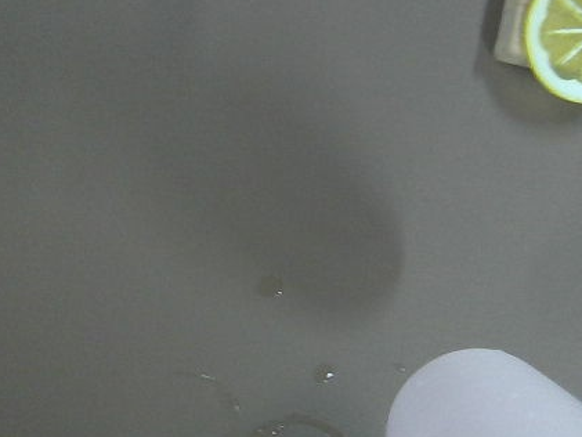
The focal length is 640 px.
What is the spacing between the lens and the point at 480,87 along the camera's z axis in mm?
289

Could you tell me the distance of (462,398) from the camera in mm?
177

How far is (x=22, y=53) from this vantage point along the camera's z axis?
285 millimetres

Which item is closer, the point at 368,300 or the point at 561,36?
the point at 561,36

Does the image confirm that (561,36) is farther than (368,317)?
No

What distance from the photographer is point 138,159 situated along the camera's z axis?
0.291 metres

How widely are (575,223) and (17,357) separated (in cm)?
26.5

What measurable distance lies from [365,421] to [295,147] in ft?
0.444

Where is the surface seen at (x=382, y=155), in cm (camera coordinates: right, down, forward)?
(4.2, -2.9, 29.3)

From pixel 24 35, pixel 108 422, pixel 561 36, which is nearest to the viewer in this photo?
pixel 561 36

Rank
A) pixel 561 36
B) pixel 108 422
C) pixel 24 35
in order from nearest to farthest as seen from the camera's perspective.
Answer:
pixel 561 36, pixel 24 35, pixel 108 422

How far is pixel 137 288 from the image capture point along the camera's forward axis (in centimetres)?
29.8

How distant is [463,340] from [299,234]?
9.5 cm

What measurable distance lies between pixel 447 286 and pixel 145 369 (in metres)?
0.145

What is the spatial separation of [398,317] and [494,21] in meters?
0.143

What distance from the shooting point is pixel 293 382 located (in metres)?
0.305

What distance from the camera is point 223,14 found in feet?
0.934

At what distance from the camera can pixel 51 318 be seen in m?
0.299

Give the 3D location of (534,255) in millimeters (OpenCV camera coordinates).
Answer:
(116, 18, 299)

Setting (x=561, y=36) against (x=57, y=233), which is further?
(x=57, y=233)

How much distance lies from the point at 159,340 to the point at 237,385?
0.135ft

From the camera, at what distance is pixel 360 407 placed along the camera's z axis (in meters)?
0.307

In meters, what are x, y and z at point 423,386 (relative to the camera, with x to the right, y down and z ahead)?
(0.041, 0.052, 0.195)
